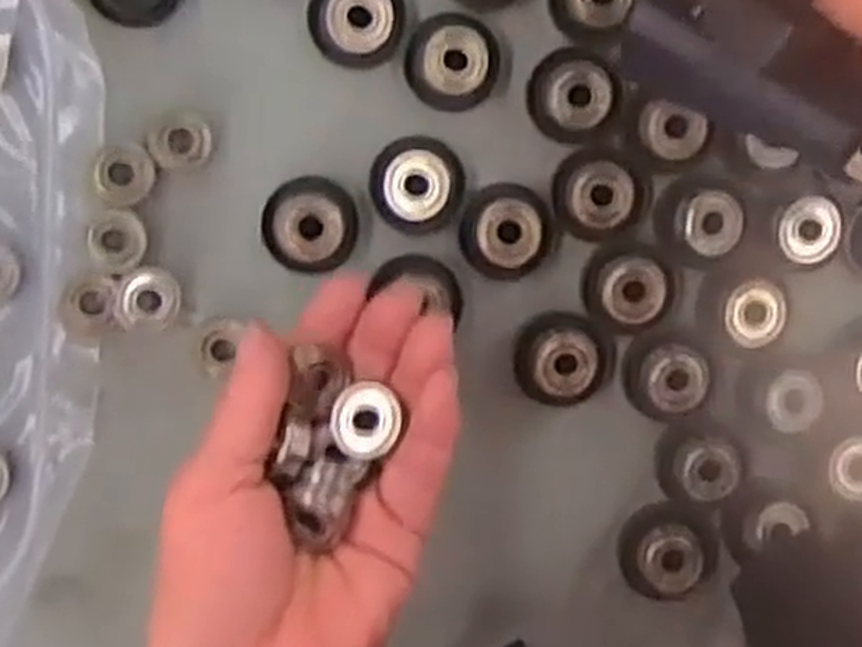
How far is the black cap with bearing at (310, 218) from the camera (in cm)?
36.1
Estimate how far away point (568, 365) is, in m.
0.363
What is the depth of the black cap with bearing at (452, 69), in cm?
35.9
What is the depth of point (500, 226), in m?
0.355
